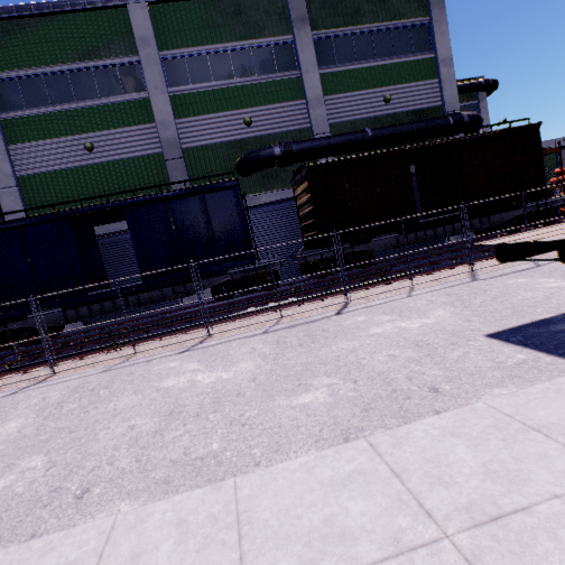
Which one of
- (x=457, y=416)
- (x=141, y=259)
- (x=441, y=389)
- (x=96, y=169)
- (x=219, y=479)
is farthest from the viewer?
(x=96, y=169)

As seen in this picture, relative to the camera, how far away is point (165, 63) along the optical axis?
18579 millimetres

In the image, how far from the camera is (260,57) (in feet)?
63.7

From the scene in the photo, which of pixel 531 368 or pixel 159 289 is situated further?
pixel 159 289

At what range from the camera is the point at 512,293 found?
8815 mm

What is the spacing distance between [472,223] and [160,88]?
16440mm

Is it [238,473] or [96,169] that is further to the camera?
[96,169]

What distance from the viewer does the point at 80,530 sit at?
9.35ft

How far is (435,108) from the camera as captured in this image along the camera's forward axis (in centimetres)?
2121

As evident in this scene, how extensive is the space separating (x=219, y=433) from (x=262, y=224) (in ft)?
52.3

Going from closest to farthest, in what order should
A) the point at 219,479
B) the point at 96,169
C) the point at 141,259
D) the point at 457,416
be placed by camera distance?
the point at 457,416, the point at 219,479, the point at 141,259, the point at 96,169

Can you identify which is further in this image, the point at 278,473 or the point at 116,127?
the point at 116,127

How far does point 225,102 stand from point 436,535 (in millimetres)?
20533

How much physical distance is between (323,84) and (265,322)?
51.1 feet

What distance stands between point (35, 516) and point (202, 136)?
59.8 feet

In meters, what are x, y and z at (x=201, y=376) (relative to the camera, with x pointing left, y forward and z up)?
(1.72, 7.52, -2.00)

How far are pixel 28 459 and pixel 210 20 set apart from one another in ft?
68.4

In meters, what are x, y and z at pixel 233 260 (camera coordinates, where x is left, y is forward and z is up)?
(1.97, 14.53, 0.85)

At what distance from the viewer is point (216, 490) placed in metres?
3.01

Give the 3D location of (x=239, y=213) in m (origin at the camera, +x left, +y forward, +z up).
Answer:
(1.73, 14.47, 2.73)

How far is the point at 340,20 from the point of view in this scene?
65.4ft

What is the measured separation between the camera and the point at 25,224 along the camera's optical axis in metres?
13.1

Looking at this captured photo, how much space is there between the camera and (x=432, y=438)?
311 cm
